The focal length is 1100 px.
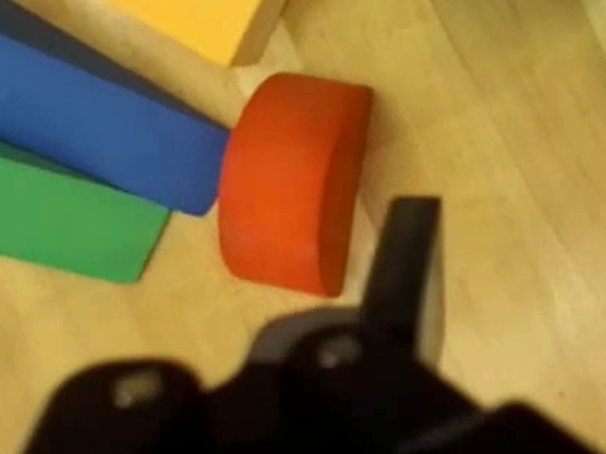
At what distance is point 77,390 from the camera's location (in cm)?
11.4

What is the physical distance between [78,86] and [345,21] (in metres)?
0.096

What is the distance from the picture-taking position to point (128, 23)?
441 millimetres

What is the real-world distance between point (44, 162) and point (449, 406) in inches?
13.17

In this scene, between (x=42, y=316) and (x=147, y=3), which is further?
(x=42, y=316)

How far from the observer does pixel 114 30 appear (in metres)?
0.444

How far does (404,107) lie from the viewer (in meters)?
0.406

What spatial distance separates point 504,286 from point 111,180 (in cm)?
14.9

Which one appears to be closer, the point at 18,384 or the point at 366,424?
the point at 366,424

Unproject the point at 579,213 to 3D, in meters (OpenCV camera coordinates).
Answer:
(0.098, -0.004, 0.387)

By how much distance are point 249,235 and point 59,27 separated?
12.5cm

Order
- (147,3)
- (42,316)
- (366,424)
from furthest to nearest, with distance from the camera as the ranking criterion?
(42,316)
(147,3)
(366,424)

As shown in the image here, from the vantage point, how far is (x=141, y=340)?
46.2 cm

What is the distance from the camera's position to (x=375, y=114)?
1.347 ft

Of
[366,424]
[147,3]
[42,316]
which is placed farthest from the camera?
[42,316]

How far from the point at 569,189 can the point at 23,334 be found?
0.230 meters

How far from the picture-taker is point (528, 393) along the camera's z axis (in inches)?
15.92

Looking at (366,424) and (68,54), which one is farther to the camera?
(68,54)

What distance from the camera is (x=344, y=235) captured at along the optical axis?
0.411m

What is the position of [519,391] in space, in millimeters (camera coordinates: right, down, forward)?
(79, 61, 406)

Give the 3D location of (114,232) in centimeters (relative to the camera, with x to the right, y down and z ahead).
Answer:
(-6.8, 0.1, 43.7)

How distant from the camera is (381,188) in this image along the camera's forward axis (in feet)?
1.358

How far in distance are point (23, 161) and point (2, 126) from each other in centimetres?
1.5
